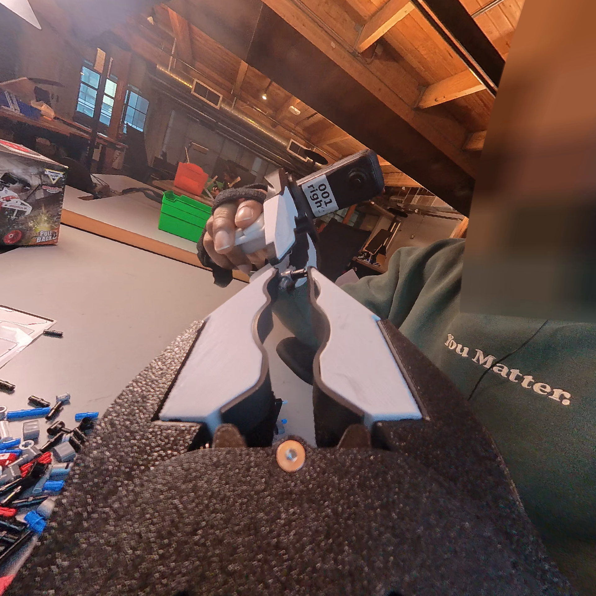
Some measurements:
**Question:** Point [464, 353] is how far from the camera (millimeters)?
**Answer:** approx. 301 mm

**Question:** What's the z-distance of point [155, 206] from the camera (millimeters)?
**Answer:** approx. 996 mm

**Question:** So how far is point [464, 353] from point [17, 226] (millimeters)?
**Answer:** approx. 670 mm

